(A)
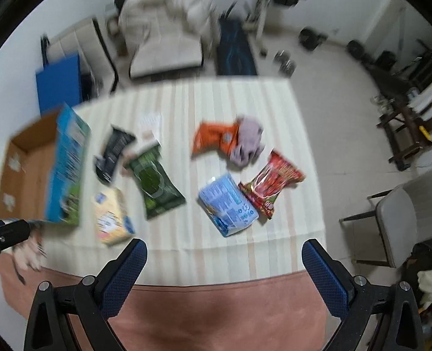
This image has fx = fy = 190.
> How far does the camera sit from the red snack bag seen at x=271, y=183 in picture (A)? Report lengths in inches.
13.2 inches
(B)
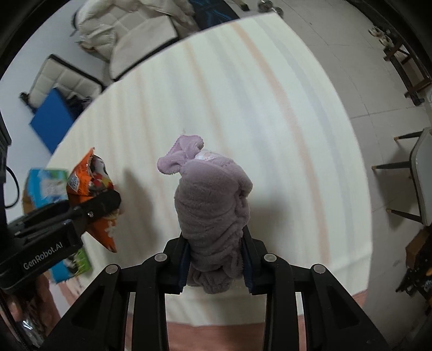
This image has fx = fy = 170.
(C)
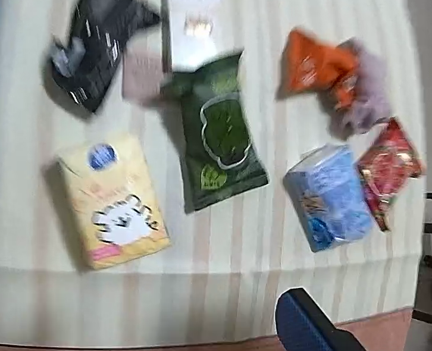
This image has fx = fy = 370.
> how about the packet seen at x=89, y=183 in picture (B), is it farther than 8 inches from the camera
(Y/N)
N
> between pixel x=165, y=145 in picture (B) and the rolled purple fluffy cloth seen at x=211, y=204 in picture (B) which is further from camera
Pixel x=165, y=145 in picture (B)
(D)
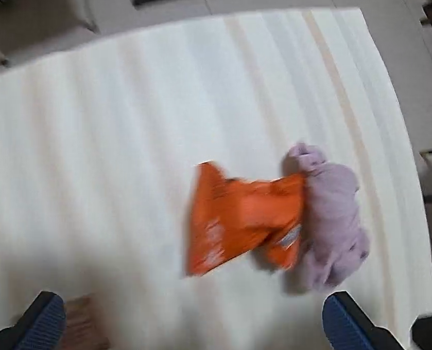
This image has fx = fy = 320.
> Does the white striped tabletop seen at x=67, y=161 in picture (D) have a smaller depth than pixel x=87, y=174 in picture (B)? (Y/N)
N
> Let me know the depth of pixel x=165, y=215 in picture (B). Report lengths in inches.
8.0 inches
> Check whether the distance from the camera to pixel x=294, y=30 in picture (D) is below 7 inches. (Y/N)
N
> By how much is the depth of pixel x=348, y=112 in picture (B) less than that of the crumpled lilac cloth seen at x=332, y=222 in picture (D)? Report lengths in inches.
3.2 inches
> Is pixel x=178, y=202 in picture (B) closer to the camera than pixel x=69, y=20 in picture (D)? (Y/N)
Y
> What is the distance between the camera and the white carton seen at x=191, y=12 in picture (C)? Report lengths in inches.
12.9 inches
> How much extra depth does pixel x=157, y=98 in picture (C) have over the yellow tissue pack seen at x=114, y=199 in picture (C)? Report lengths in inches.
2.3 inches
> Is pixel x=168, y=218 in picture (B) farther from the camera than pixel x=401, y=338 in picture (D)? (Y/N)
N
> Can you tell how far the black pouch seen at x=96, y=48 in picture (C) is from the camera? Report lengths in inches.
10.7 inches
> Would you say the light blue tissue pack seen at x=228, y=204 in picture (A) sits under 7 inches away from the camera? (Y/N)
N
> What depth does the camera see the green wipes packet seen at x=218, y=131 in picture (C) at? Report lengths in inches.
11.4 inches
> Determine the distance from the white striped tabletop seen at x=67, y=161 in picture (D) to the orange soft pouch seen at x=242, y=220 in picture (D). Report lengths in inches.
5.2 inches
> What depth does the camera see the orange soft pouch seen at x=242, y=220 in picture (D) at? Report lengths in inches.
7.9 inches
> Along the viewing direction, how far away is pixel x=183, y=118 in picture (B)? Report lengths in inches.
7.5 inches
